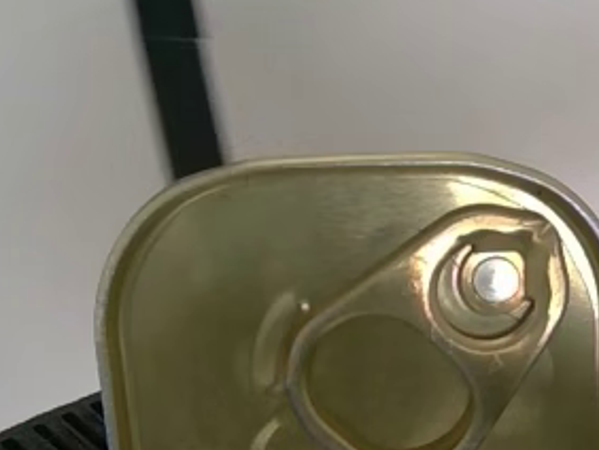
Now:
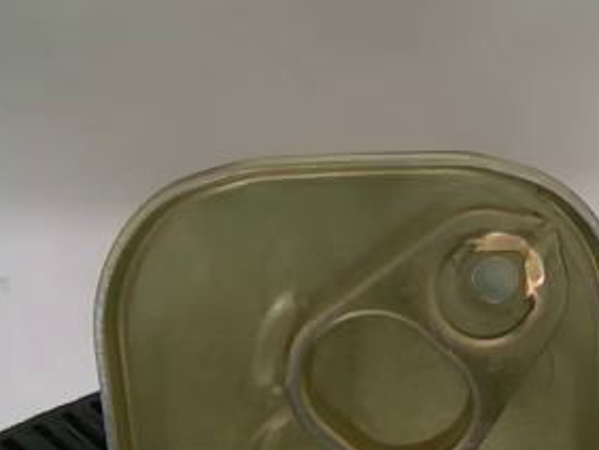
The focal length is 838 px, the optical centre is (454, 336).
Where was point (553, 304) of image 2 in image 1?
moved
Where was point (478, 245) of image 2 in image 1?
moved
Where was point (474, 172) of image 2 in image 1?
moved
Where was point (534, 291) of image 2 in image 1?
moved
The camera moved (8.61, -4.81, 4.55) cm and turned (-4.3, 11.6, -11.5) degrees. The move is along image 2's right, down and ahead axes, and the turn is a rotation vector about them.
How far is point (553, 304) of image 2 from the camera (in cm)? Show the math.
Same point in image 1: it moved, so can't triangulate
Estimated depth ≈ 8.4 cm
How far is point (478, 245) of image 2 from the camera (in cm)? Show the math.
Same point in image 1: it moved, so can't triangulate
Estimated depth ≈ 8.3 cm
